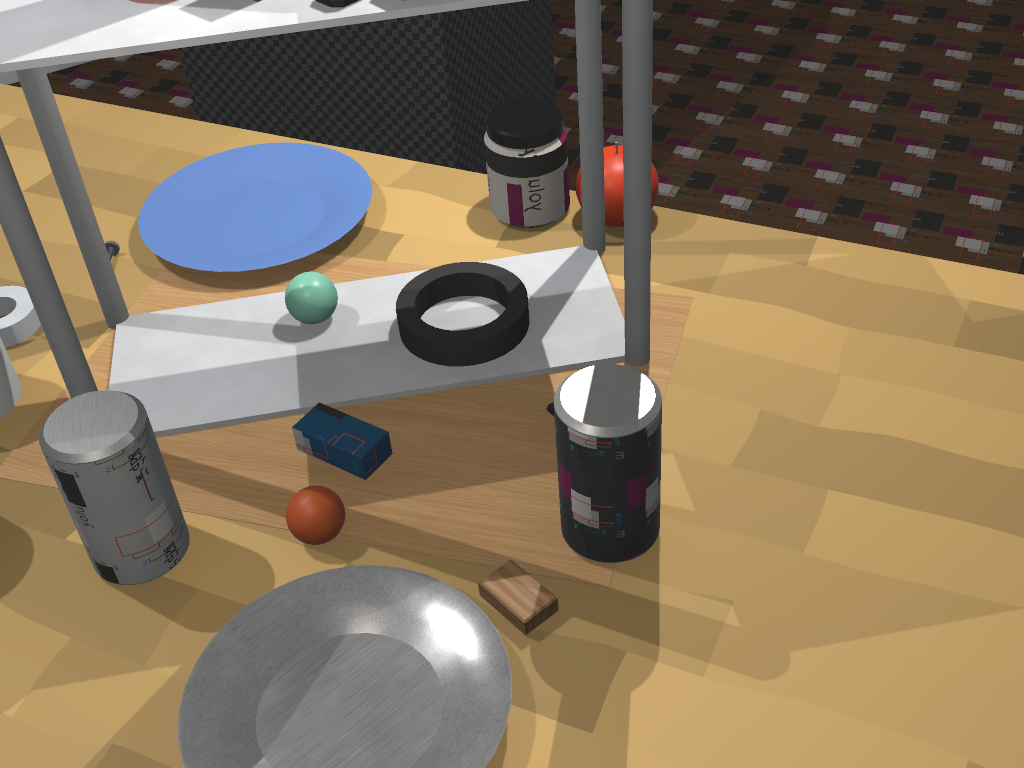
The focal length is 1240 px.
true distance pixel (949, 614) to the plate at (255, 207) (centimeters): 71.6
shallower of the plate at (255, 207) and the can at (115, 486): can
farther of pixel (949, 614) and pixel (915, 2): pixel (915, 2)
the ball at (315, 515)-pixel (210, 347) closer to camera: ball at (315, 515)
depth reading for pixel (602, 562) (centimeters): 80.5
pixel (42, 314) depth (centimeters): 83.6
